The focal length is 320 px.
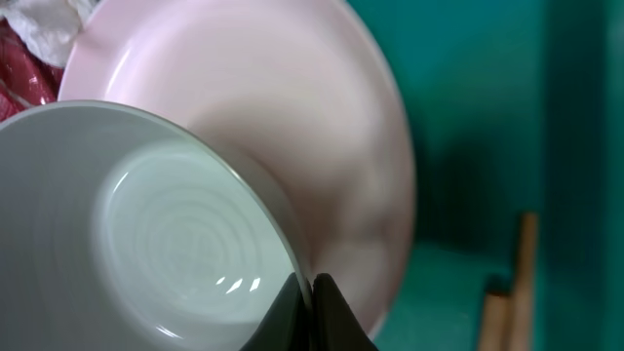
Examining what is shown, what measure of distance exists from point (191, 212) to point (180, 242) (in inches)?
0.59

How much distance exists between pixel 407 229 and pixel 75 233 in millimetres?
130

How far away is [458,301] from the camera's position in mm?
108

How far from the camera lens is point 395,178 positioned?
0.367 ft

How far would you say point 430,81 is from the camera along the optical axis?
106 millimetres

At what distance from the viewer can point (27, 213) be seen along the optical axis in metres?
0.113

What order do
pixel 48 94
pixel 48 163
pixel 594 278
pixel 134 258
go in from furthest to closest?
pixel 48 94, pixel 134 258, pixel 48 163, pixel 594 278

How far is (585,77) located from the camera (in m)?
0.086

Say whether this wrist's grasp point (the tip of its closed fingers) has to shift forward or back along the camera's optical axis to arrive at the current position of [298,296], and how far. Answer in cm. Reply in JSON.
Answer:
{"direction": "back", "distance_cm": 1.8}

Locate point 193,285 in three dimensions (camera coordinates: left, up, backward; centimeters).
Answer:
(5.1, -4.9, -13.9)

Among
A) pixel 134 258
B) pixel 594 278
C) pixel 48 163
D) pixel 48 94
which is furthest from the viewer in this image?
pixel 48 94

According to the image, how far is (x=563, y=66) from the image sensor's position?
0.293 feet

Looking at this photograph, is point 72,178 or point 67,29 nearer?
point 72,178

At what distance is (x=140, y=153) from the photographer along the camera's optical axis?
0.133 m

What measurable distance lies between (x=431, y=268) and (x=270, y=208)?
0.206 ft

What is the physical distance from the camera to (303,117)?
123 millimetres

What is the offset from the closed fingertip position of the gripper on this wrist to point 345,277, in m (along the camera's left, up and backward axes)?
(-0.014, -0.005, -0.026)

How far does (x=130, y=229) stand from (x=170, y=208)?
20mm

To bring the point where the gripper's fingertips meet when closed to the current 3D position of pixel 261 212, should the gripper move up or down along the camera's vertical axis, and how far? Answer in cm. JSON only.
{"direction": "up", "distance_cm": 2.0}

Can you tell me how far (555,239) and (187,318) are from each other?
0.465ft

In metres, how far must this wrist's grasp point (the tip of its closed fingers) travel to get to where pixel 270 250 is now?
0.035

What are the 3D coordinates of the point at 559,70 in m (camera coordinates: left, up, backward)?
(-0.072, 0.030, -0.090)

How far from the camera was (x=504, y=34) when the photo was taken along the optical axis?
0.096 metres

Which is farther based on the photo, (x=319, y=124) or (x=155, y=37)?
(x=155, y=37)

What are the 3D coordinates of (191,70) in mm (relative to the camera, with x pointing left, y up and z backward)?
(52, 46, -141)

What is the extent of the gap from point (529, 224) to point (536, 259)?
0.011 m
